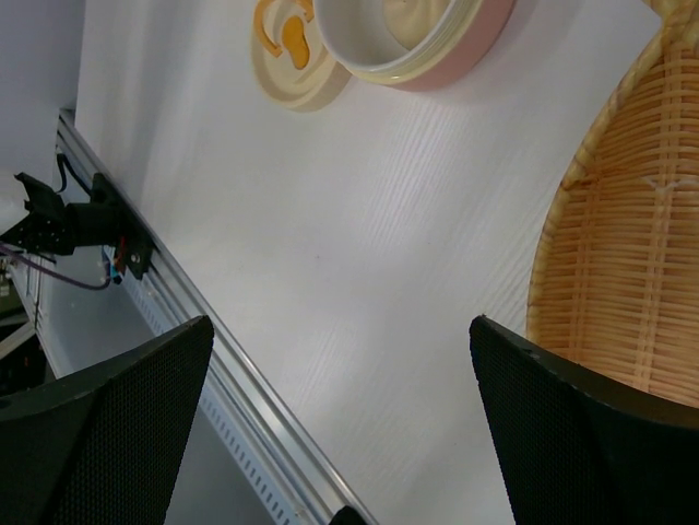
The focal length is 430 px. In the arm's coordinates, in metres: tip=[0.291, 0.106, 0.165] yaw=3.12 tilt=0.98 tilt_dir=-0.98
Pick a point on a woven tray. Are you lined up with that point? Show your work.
Woven tray: at (615, 287)
Spot straight below the gripper: (501, 275)
Error right in the image ≈ 0.063 m
Error up in the image ≈ 0.002 m
Image right, in the arm's axes = (cos(yaw), sin(yaw)) = (cos(3.12), sin(3.12)) = (-1.000, 0.022)
Image up, in the arm's axes = (-sin(yaw), cos(yaw)) = (-0.022, -1.000)
Move = error right × image right + error up × image up = 0.063 × (-1.000, 0.022) + 0.002 × (-0.022, -1.000) = (-0.063, -0.001) m
New position = tip + move = (0.291, 0.106) + (-0.063, -0.001) = (0.228, 0.105) m
Length of the move = √((-0.063)² + (-0.001)²) = 0.063 m
Lined up (within 0.02 m)? 0.063 ≥ 0.02, so no
